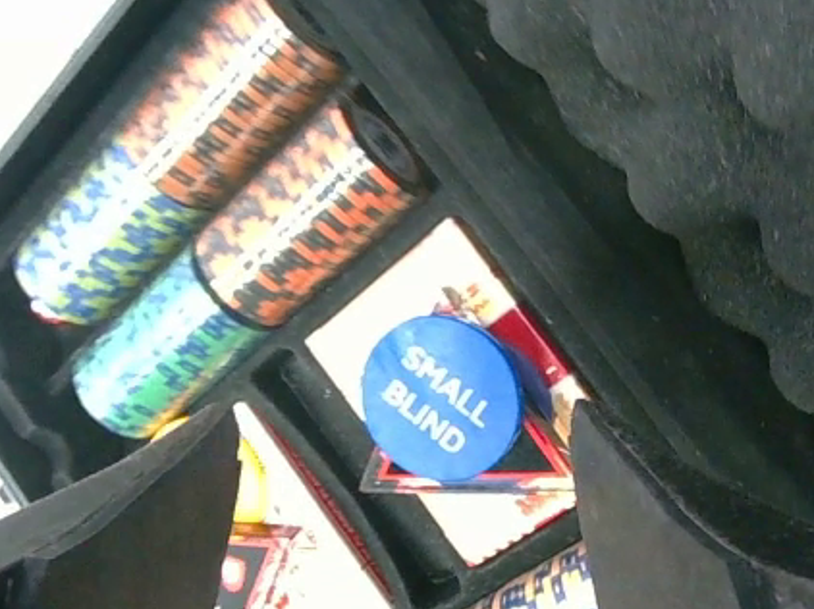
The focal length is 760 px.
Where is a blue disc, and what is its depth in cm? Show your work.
Pixel: (442, 392)
Edge pixels: (432, 317), (452, 480)
Size in pixels = sqrt((452 - 432)**2 + (480 - 317)**2) = 164 px
Actual size ~ 4.7 cm
Depth = focal length * actual size / size in pixels = 760 * 4.7 / 164 = 21.8 cm
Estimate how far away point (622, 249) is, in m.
0.180
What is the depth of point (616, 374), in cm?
19.5
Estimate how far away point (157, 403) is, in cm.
25.8
